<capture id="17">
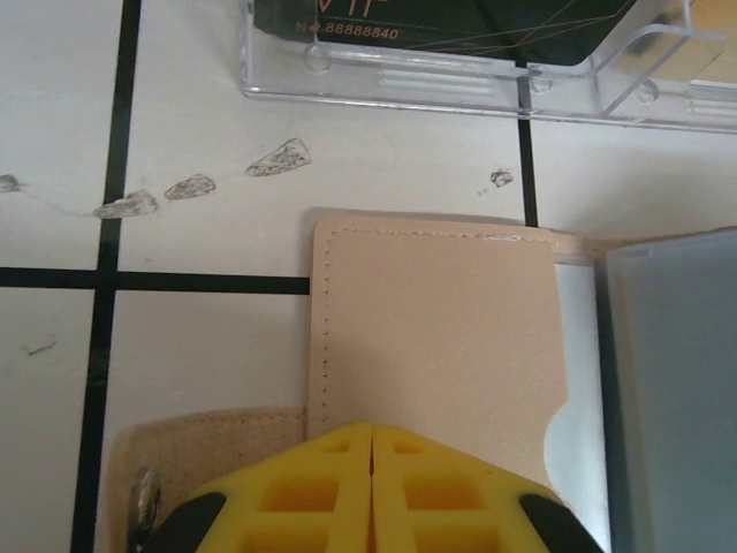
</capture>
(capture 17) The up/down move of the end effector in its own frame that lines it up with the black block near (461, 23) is 79 mm up.
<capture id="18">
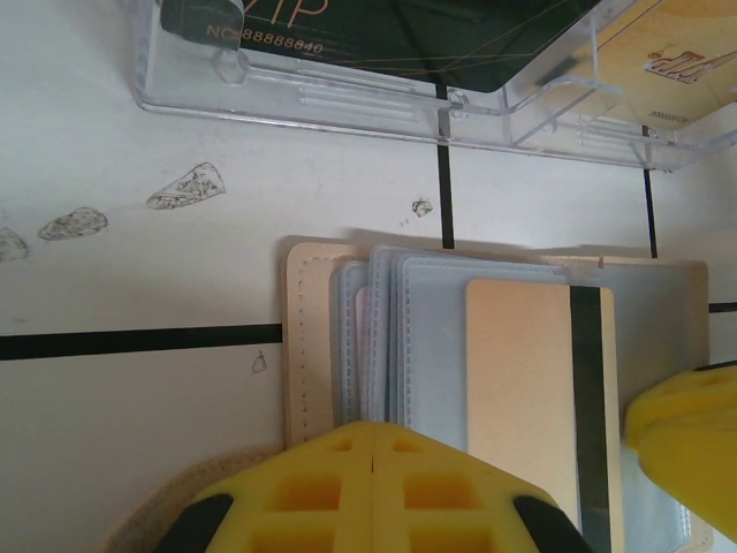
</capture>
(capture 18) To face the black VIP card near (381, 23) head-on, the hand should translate 2 mm right and 78 mm up.
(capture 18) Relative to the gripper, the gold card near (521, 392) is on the right.
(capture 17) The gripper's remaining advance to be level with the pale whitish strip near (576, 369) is 24 mm.
